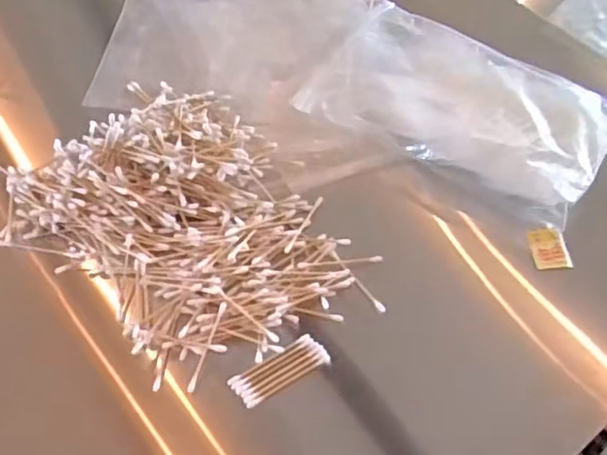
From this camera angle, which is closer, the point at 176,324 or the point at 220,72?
the point at 176,324

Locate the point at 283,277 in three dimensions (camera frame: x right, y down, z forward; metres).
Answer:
(-0.016, 0.042, 0.498)

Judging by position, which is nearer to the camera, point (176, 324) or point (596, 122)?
point (176, 324)

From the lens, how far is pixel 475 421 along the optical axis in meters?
0.592

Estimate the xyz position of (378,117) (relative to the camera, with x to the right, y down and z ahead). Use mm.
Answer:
(72, -105, 580)

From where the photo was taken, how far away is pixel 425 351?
2.051 ft

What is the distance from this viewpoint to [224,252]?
495mm

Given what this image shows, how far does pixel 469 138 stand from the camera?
524 mm

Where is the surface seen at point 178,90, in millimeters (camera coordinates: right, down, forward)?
(-129, -141, 626)

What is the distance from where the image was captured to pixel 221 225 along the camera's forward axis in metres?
0.525

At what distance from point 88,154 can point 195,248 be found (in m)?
0.125

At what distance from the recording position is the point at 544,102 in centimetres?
55.6

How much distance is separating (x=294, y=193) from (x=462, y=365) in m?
0.246

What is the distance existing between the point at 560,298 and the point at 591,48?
0.279 metres

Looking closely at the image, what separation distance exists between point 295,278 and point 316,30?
0.305 m

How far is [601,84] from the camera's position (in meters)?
0.635

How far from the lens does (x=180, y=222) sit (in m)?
0.525

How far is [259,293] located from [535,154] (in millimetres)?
265

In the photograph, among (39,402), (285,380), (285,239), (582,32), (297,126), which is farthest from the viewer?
(39,402)

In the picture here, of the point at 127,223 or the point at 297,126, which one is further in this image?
the point at 297,126

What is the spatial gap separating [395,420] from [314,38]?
416mm

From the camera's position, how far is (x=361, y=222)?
635 mm

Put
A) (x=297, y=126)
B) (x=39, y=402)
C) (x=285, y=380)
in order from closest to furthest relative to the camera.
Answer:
(x=285, y=380) < (x=297, y=126) < (x=39, y=402)
